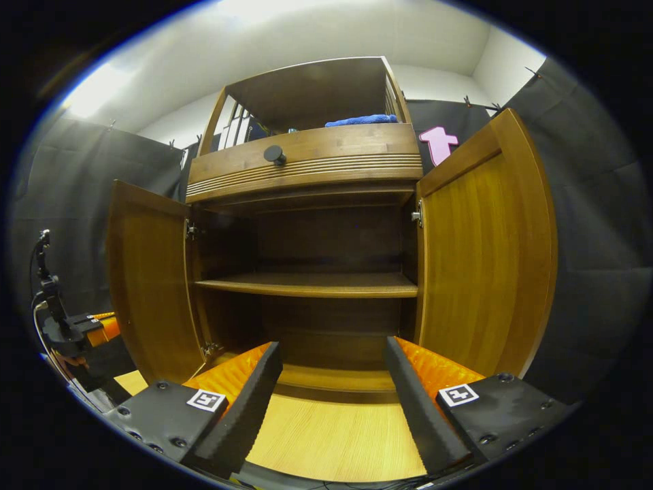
What distance separates pixel column 305, row 180 from pixel column 273, row 105, in centimetres? -> It's about 63.1 cm.
Of pixel column 512, row 288 and pixel column 402, row 172, which is a longer way from the camera? -> Pixel column 402, row 172 is deeper.
In terms of distance from the camera, does pixel column 385, row 99 exceed pixel column 245, row 157? -> yes
what is distance of pixel column 273, row 105 to the camera
I need it in centimetres. -> About 71.2 cm.
